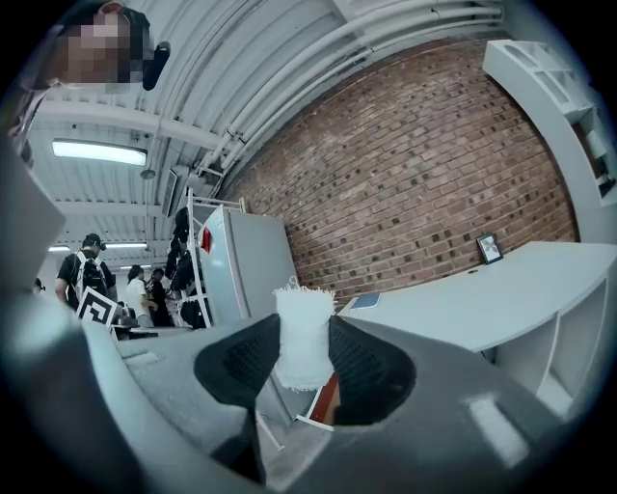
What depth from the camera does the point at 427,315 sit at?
0.399 metres

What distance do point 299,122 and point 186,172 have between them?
1681 mm

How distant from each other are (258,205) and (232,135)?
806 mm

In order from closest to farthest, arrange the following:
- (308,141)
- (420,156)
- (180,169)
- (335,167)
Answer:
(420,156) → (335,167) → (308,141) → (180,169)

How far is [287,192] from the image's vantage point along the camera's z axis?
1.280m

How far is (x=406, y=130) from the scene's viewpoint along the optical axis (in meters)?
0.687

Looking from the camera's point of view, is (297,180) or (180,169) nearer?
(297,180)

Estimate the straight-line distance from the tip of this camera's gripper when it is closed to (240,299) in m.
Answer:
0.737

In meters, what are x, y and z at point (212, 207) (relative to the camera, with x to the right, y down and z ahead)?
(-0.949, -0.392, 1.314)

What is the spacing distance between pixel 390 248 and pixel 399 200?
299 mm

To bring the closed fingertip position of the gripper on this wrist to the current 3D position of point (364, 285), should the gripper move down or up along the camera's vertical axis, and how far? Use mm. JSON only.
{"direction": "down", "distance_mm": 205}

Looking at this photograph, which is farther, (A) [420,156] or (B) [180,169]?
(B) [180,169]

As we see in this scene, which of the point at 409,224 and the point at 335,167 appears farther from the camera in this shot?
the point at 335,167

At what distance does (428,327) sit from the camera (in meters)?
0.334

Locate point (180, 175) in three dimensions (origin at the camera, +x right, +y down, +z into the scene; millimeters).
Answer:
(-1717, -980, 1518)

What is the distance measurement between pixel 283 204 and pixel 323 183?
42.7 centimetres

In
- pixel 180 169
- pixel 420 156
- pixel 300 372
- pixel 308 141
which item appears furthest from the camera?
pixel 180 169

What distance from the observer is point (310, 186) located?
3.717ft

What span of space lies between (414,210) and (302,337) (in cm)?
93.5

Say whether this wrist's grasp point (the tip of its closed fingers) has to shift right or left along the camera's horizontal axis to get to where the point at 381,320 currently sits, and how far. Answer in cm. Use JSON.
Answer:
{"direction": "right", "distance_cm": 30.8}

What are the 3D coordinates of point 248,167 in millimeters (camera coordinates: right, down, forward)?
(-734, -1008, 1658)

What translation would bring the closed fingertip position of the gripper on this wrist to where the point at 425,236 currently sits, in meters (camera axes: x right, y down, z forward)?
(0.692, -0.107, 0.589)

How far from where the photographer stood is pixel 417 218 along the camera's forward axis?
71.6 cm

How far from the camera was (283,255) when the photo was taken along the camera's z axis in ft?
3.654

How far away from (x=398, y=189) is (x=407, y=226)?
0.230 m

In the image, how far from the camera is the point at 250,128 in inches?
47.35

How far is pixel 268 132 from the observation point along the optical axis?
1372 mm
